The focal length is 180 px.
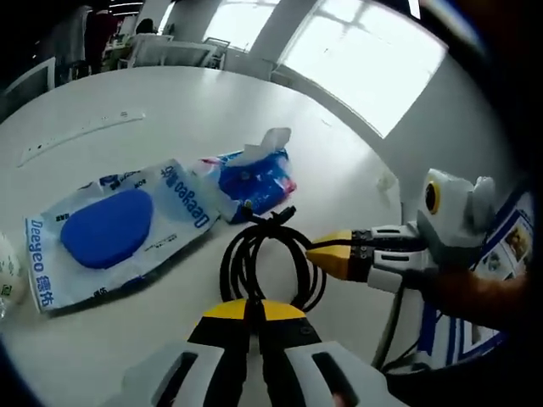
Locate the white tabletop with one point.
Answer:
[110,102]

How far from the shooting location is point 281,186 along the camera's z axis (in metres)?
0.258

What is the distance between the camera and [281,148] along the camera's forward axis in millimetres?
251

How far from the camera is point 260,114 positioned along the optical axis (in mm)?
450

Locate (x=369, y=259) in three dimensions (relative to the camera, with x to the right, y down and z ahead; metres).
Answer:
(0.090, 0.037, 0.129)

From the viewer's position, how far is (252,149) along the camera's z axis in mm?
177

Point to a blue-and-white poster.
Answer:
(509, 246)

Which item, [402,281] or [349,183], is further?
[349,183]

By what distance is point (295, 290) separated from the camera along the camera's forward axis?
0.191 meters

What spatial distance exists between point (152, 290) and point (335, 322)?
0.686ft

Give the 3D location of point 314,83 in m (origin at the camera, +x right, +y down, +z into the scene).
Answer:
(0.686, -1.732, 1.821)

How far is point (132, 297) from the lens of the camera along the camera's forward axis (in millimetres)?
118

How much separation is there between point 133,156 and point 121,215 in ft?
0.374

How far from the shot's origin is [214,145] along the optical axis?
28.3cm

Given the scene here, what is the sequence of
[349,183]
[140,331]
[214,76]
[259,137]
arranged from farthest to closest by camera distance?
1. [214,76]
2. [349,183]
3. [259,137]
4. [140,331]

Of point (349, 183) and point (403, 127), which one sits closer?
point (349, 183)

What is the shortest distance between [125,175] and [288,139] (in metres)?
0.227

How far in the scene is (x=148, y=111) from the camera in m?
0.273

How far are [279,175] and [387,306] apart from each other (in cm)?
30.0
